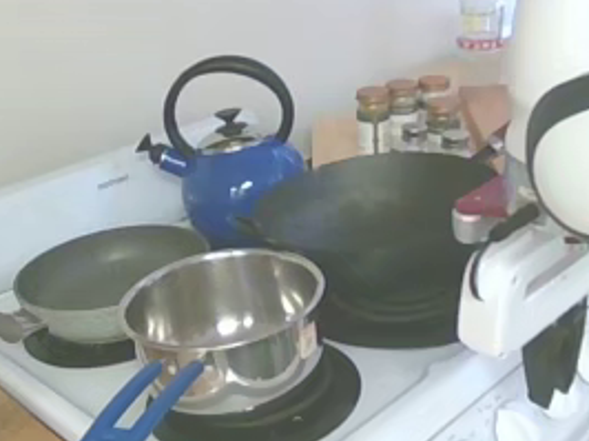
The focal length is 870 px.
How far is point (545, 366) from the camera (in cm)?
66.1
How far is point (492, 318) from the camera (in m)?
0.58
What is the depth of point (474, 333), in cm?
59.2
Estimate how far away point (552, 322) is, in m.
0.64
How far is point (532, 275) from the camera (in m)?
0.59
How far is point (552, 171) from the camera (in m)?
0.46
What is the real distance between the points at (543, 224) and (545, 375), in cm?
14.5
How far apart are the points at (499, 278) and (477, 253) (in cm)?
2.3
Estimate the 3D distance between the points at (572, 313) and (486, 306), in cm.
12.2
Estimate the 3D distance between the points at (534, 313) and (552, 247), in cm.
4.9
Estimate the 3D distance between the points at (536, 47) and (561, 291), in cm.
18.4
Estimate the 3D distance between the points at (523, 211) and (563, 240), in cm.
3.9
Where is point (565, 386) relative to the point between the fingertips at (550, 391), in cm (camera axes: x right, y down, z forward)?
1.2, -0.4, -0.3
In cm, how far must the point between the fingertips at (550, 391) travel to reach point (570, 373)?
2.3
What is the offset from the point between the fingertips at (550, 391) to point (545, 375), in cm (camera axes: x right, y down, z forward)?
-1.3, -2.0, -3.3
